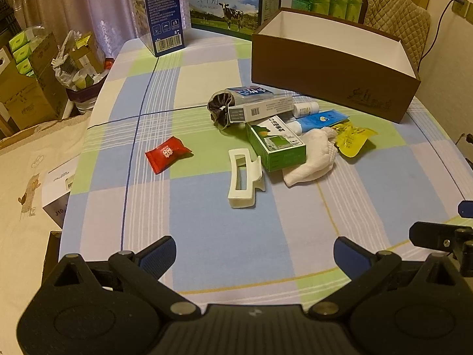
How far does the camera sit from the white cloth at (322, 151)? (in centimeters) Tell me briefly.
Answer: Around 32.7 centimetres.
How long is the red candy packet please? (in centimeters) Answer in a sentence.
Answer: It's about 6.1 centimetres long.
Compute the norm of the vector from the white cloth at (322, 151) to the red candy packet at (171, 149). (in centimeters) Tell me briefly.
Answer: Roughly 22.5 centimetres.
